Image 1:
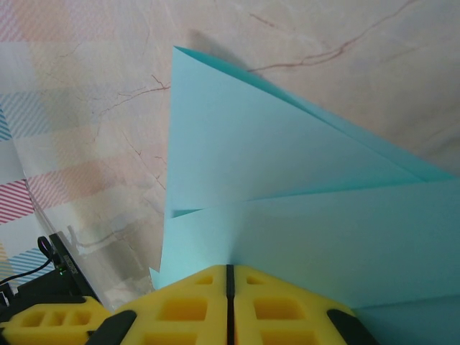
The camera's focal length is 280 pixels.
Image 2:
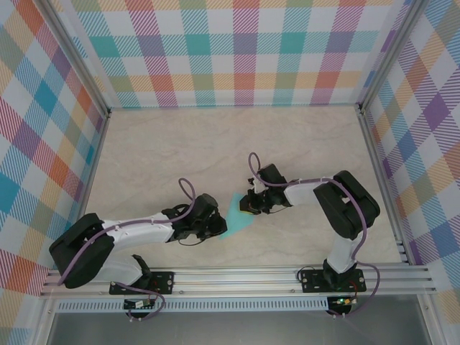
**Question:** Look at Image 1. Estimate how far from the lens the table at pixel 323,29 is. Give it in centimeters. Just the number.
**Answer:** 4.9

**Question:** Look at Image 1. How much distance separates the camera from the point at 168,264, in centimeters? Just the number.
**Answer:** 12.8

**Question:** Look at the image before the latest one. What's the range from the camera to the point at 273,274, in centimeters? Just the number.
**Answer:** 7.8

